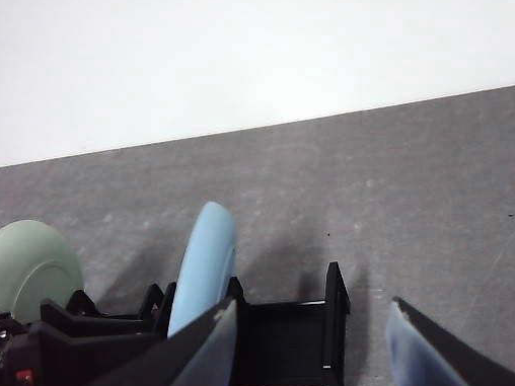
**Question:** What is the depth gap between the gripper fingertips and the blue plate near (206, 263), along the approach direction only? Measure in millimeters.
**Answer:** The blue plate near (206, 263): 210 mm.

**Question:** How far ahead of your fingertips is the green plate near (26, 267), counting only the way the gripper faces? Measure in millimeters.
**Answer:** Around 280 mm forward.

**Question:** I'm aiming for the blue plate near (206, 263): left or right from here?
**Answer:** Left, I think.

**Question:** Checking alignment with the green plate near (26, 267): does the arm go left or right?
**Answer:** Left.

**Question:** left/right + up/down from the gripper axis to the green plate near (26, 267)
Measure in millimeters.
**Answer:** It's 275 mm left and 130 mm down.

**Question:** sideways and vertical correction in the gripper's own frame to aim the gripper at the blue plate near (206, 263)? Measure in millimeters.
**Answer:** Move the gripper 84 mm left and 91 mm down.

